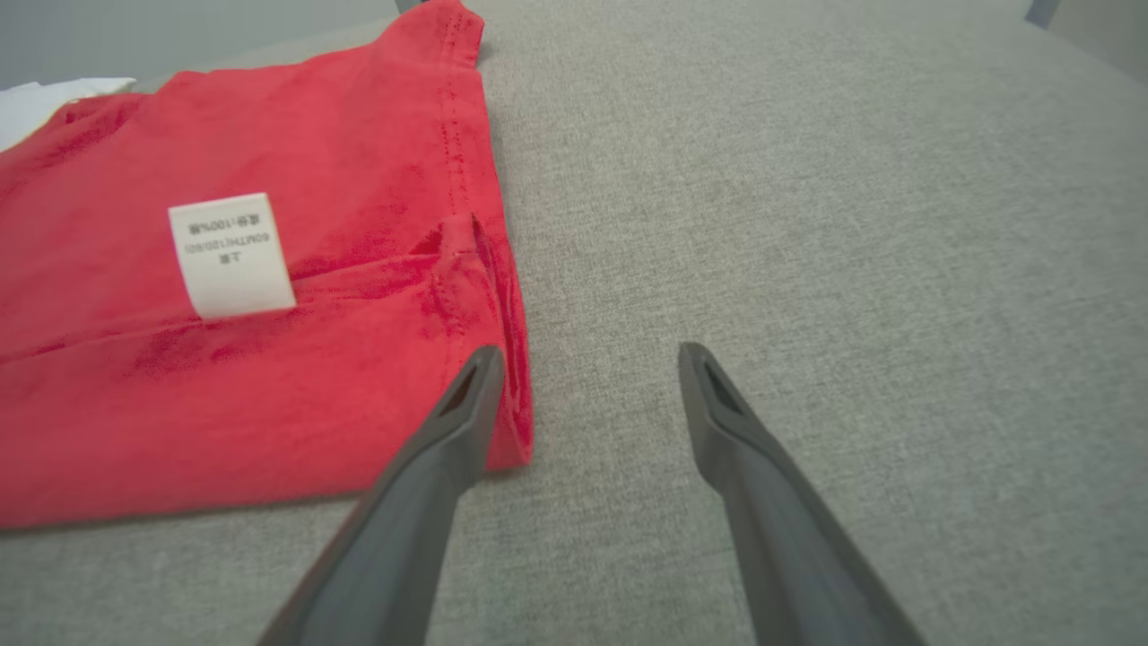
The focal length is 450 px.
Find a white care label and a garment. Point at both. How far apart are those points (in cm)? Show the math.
White care label: pixel (229, 252), depth ≈ 11.7 cm
Garment: pixel (173, 411), depth ≈ 11.5 cm
Gap in the image plane ≈ 4.5 cm
Depth gap = 11.7 - 11.5 = 0.2 cm
Total distance = sqrt(gap in the image plane^2 + depth gap^2) = sqrt(4.5^2 + 0.2^2) = 4.5 cm
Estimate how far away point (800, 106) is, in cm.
17.8
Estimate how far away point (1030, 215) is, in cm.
13.6
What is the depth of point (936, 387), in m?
0.109
